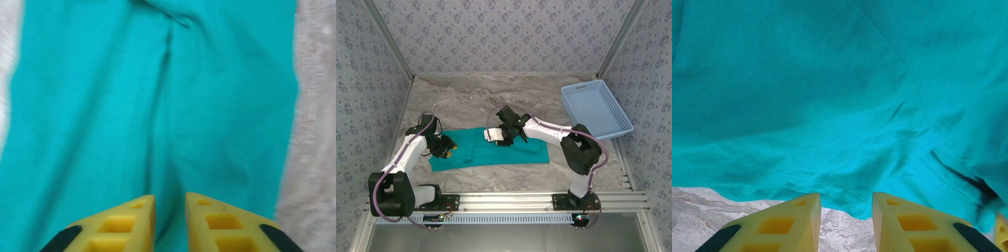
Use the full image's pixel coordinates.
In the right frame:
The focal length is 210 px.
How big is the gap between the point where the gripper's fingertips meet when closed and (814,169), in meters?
0.061

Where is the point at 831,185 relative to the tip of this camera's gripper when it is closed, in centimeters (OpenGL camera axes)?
(-1.0, -1.1, -6.7)

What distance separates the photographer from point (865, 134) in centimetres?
14.1

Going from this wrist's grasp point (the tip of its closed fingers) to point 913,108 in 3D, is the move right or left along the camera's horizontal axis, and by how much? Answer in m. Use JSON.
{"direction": "right", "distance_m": 0.047}

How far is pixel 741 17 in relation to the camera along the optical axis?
9.3 cm

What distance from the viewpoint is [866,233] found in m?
0.259

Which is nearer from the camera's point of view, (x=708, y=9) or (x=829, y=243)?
(x=708, y=9)

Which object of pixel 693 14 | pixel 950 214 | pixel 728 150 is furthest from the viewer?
pixel 950 214

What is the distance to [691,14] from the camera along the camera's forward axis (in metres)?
0.087

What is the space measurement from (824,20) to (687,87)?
74 mm

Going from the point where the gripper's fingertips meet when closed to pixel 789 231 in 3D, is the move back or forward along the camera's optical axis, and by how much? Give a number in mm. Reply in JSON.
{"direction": "back", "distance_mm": 32}

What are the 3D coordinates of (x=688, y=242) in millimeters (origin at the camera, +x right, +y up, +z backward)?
(-120, -91, -160)

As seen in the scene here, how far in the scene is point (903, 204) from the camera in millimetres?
76

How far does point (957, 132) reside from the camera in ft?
0.638

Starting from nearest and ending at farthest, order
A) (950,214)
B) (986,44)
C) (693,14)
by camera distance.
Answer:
(693,14)
(986,44)
(950,214)

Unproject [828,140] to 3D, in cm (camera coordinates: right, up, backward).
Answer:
(-0.9, -0.9, -13.1)

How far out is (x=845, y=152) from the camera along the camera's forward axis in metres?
0.146

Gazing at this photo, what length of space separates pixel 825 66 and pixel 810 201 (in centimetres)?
6.9

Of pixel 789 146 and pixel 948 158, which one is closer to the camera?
pixel 789 146

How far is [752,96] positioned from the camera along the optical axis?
4.15 inches

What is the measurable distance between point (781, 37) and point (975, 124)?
19.1 cm

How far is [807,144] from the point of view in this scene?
0.125 meters

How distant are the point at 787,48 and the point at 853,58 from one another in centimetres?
3.5

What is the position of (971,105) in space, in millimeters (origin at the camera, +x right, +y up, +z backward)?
(111, 18, -175)

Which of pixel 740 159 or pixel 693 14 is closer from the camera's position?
pixel 693 14

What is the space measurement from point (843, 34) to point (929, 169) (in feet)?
0.568

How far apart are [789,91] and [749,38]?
3.1 centimetres
